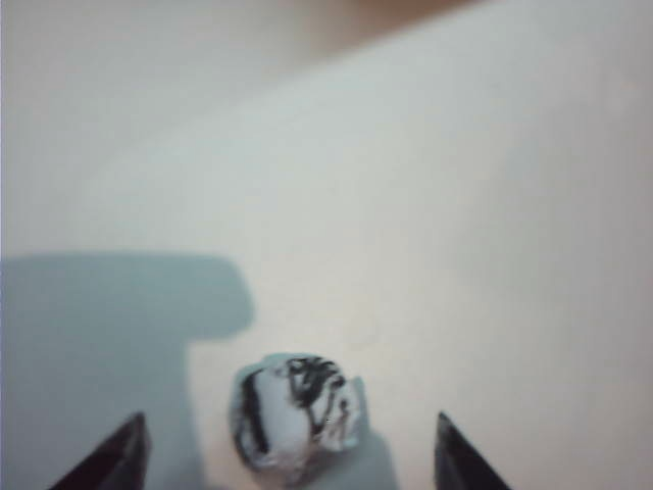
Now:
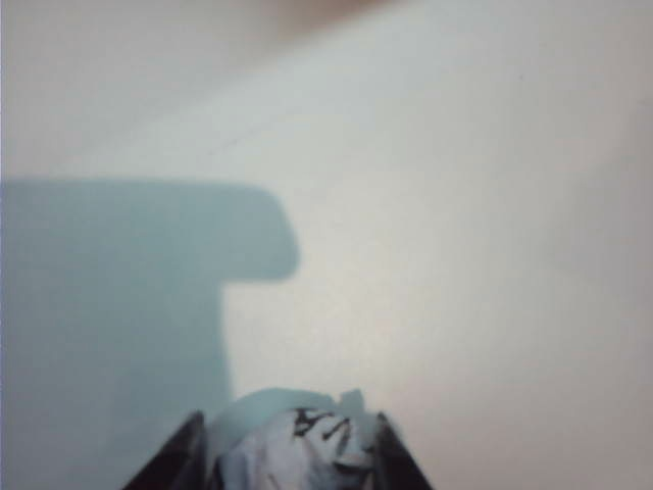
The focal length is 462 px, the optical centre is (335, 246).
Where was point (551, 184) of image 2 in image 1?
[513, 162]
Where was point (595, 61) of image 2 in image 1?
[543, 77]
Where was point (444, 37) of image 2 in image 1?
[433, 57]
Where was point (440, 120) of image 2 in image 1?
[431, 114]
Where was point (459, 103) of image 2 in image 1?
[445, 103]
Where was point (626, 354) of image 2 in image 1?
[574, 289]
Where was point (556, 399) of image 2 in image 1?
[522, 319]
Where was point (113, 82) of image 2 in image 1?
[198, 77]
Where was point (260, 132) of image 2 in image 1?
[301, 116]
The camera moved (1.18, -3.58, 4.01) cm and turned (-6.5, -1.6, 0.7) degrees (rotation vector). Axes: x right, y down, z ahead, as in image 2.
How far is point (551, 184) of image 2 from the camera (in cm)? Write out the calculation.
In image 1: (513, 162)
Lens distortion: small
Corrected for the turn = (513, 162) rotated by (6.5, 1.6, -0.7) degrees = (532, 103)
Disparity in y = 103 − 184 = -81 px
Pixels from centre = 103 − 246 = -143 px
Depth = (focal length × move down − pixels from centre × move ahead) / disparity = (462 × (-3.58) − (-143) × 4.01) / (-81) = (-1653.96 − (-573.43)) / (-81) = -1080.53 / (-81) = 13.3 cm
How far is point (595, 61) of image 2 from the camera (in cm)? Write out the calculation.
In image 1: (543, 77)
Lens distortion: small
Corrected for the turn = (543, 77) rotated by (6.5, 1.6, -0.7) degrees = (567, 9)
Disparity in y = 9 − 61 = -52 px
Pixels from centre = 9 − 246 = -237 px
Depth = (focal length × move down − pixels from centre × move ahead) / disparity = (462 × (-3.58) − (-237) × 4.01) / (-52) = (-1653.96 − (-950.37)) / (-52) = -703.59 / (-52) = 13.5 cm
